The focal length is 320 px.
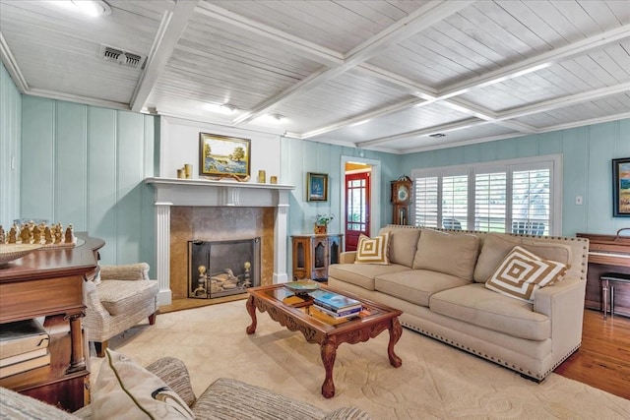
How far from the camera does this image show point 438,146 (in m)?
5.82

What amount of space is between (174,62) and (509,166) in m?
4.81

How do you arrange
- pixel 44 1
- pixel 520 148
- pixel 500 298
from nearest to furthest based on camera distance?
pixel 44 1
pixel 500 298
pixel 520 148

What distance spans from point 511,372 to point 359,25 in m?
2.64

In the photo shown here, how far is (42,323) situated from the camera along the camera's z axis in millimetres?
1656

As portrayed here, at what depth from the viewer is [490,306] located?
2.42 meters

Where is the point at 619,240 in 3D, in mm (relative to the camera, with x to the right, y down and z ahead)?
(3641, 365, 3830)

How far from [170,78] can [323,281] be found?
3.60 metres

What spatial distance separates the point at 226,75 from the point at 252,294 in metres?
2.00

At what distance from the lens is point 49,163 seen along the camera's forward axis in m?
3.33

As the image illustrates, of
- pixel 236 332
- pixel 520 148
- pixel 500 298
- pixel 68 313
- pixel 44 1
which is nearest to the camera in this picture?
pixel 68 313

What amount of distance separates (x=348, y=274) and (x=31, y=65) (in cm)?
356

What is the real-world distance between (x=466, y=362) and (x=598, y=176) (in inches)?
132

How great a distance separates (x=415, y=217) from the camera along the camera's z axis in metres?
6.30

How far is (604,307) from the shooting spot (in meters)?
3.61

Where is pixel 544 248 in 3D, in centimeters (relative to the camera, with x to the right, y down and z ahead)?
(200, 33, 279)

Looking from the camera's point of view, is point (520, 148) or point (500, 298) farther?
point (520, 148)

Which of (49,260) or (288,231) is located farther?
(288,231)

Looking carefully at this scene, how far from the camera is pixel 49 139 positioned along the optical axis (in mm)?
3326

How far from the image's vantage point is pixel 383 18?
198cm

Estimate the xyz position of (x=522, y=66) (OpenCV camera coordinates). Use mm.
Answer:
(1635, -1134, 2529)

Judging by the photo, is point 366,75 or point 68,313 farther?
point 366,75

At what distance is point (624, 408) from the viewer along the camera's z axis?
1.91 meters
